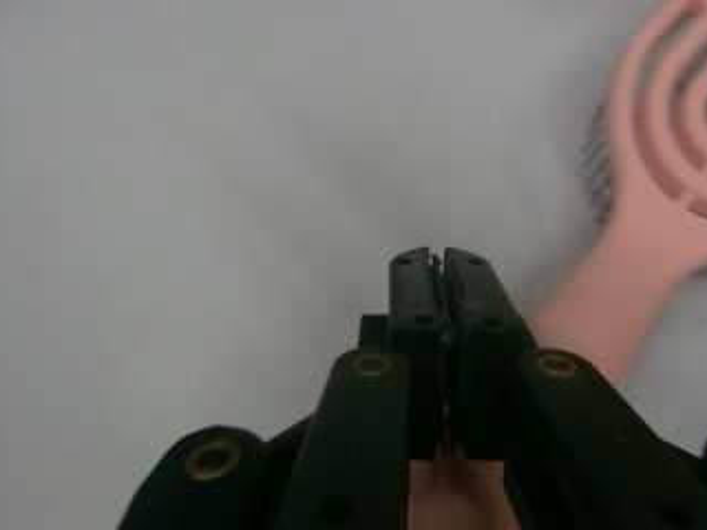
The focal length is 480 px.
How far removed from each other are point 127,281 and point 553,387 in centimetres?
11.5

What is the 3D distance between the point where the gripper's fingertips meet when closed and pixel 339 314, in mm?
28

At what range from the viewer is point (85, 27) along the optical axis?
0.179 m

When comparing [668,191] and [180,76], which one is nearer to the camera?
[668,191]

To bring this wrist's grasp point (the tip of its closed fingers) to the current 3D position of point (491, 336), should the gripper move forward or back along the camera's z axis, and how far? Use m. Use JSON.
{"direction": "back", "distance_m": 0.038}

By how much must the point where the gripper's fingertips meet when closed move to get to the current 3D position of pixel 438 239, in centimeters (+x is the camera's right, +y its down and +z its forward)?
(0.7, -1.4, 2.5)

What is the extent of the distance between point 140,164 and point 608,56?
6.35 inches

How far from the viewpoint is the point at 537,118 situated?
0.501 ft

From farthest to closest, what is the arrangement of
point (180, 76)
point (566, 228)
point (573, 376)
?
point (180, 76) > point (566, 228) > point (573, 376)

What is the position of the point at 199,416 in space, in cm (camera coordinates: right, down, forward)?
(-3.7, 3.7, 12.0)

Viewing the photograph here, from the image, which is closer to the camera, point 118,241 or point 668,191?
point 668,191

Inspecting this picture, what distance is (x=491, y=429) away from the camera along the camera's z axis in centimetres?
7.6

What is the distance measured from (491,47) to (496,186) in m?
0.059

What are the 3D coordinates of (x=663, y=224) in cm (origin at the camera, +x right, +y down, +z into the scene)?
(7.4, -1.0, 10.8)

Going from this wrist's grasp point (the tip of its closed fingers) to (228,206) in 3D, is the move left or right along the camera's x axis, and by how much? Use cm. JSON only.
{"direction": "left", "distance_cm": 5.3}

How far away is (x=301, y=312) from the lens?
0.129m

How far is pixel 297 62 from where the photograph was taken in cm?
16.7

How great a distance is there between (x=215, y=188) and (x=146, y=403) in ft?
0.207

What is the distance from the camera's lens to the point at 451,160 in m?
0.147

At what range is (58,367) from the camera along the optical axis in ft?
0.417

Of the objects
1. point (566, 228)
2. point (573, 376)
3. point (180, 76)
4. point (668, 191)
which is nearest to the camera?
point (573, 376)

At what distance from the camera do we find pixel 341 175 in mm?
147

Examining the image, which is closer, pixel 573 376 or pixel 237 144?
pixel 573 376

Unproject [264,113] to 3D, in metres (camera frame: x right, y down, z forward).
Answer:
(-0.029, -0.049, 0.158)

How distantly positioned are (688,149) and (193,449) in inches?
4.99

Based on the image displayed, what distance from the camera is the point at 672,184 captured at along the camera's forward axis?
0.111 metres

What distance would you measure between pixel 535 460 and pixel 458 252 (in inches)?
1.86
